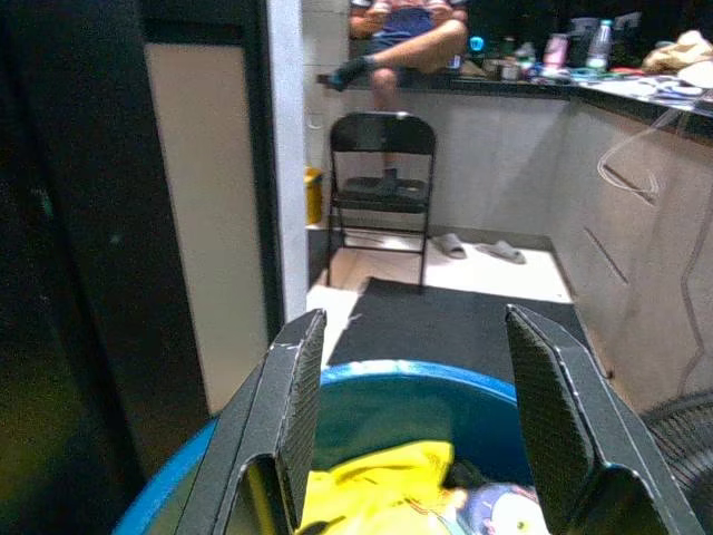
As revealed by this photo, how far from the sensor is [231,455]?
0.229 feet

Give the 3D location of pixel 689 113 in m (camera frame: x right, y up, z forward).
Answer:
(0.770, 0.360, 1.040)

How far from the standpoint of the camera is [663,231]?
44.18 inches

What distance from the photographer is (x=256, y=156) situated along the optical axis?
1039 mm

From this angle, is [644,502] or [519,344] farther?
[519,344]

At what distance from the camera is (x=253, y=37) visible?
37.28 inches

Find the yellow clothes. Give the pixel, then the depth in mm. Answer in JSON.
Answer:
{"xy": [379, 484], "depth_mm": 346}

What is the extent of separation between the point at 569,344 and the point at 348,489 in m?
0.305

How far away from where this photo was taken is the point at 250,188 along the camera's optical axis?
105.7 centimetres

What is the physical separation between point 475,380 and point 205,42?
82.7 cm

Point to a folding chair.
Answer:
(386,166)

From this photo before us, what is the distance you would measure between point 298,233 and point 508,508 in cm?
108.7

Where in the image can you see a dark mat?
[446, 319]

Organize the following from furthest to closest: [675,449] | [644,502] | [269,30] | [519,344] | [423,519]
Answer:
[269,30], [675,449], [423,519], [519,344], [644,502]

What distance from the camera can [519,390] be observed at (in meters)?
0.099

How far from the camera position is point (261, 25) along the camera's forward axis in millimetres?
955

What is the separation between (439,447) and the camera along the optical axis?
0.375 metres

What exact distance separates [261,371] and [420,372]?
30.4 cm

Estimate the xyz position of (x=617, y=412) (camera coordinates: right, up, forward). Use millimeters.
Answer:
(42, -24, 73)

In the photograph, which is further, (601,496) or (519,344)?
(519,344)
